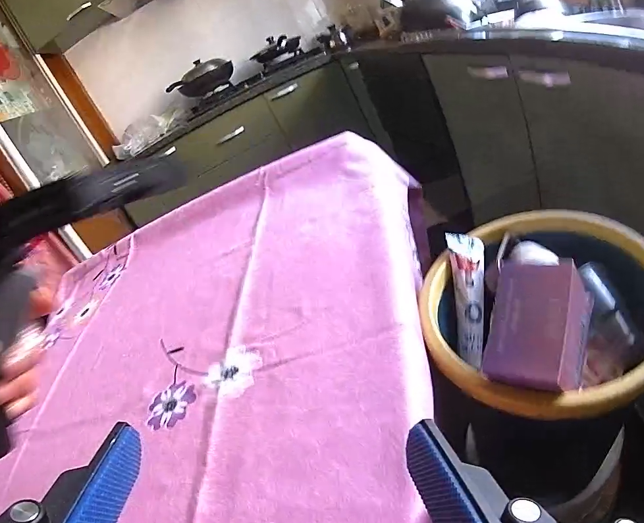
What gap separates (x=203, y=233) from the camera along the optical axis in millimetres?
569

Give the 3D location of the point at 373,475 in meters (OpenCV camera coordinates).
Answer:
(0.028, 0.104, 0.179)

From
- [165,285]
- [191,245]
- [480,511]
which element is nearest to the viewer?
[480,511]

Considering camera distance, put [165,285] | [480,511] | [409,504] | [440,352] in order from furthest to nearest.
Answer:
[165,285] → [440,352] → [409,504] → [480,511]

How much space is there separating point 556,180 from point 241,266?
0.660 meters

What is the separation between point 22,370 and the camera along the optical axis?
16.4 centimetres

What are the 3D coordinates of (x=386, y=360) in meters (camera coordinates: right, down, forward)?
(0.040, 0.059, 0.241)

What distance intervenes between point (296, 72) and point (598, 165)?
152.1cm

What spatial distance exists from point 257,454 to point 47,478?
0.723 ft

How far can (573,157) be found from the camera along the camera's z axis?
2.062 feet

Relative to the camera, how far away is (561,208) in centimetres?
74.7

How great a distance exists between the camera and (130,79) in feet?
6.660

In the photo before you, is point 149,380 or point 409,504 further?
point 149,380

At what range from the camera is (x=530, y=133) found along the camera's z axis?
0.732m

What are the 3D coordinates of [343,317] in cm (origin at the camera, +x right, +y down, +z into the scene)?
(1.6, 4.0, 29.1)

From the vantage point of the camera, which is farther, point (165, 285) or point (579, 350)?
point (165, 285)

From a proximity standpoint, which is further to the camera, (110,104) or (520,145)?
(110,104)

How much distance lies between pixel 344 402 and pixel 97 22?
2.438 meters

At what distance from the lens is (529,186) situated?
84.2 centimetres

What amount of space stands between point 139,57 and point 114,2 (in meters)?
0.455

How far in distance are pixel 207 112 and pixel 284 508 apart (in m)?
1.879

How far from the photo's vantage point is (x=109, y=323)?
462 millimetres

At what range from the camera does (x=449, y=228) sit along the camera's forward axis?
4.952 ft
